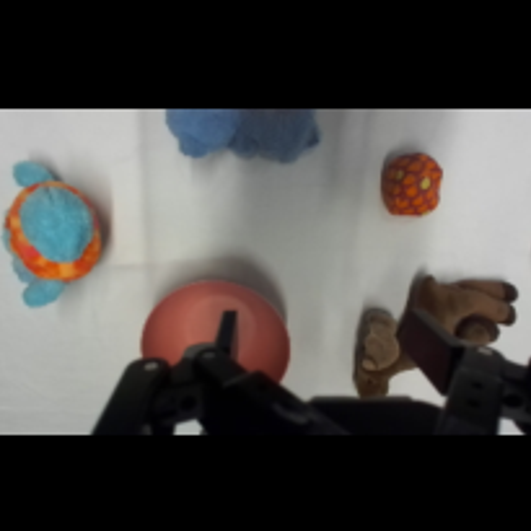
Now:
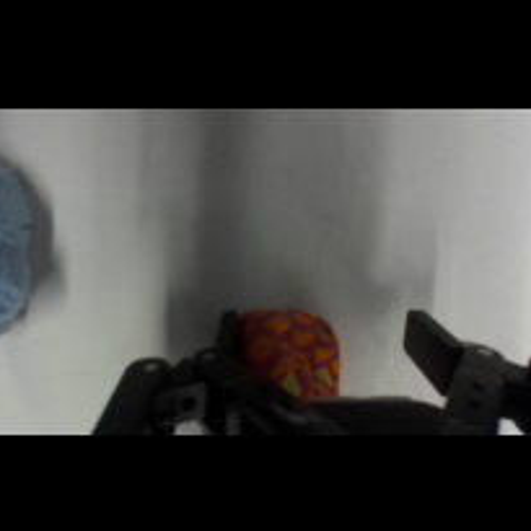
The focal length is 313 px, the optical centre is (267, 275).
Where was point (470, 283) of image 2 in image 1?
[511, 147]
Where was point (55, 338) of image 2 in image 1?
[308, 166]
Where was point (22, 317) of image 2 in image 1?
[296, 156]
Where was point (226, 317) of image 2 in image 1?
on the gripper
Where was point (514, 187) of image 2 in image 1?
out of view
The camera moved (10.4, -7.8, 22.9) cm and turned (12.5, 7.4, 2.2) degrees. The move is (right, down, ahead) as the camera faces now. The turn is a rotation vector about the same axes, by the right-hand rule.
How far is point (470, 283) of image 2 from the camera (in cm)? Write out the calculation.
In image 1: (511, 147)
Lens distortion: small
Without the rotation = (511, 147) rotated by (-12.5, -7.4, -2.2) degrees = (437, 221)
Shift in y = 221 - 283 = -62 px
Pixels from centre = 221 - 275 = -54 px
Depth = (focal length * move down - pixels from centre * move ahead) / shift = (313 * (-7.8) - (-54) * 22.9) / (-62) = (-2441.4 - (-1236.6)) / (-62) = -1204.8 / (-62) = 19.4 cm
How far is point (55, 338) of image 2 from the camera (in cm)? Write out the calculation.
In image 1: (308, 166)
Lens distortion: small
Without the rotation = (308, 166) rotated by (-12.5, -7.4, -2.2) degrees = (263, 238)
Shift in x = 263 - 55 = 208 px
Pixels from centre = 263 - 267 = -4 px
Depth = (focal length * move right - pixels from centre * move ahead) / shift = (313 * 10.4 - (-4) * 22.9) / 208 = (3255.2 - (-91.6)) / 208 = 3346.8 / 208 = 16.1 cm
